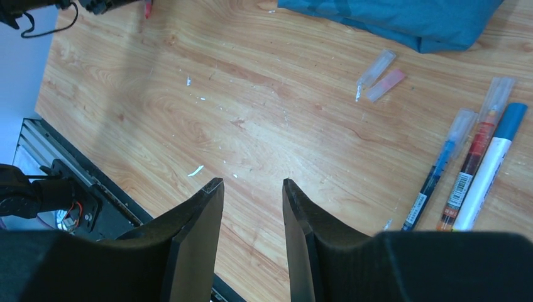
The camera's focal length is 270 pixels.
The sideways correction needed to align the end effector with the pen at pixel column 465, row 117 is 184 millimeters to the right.
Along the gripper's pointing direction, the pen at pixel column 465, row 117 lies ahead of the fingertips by 94 millimeters.
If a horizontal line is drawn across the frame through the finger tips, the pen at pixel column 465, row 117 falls above it.
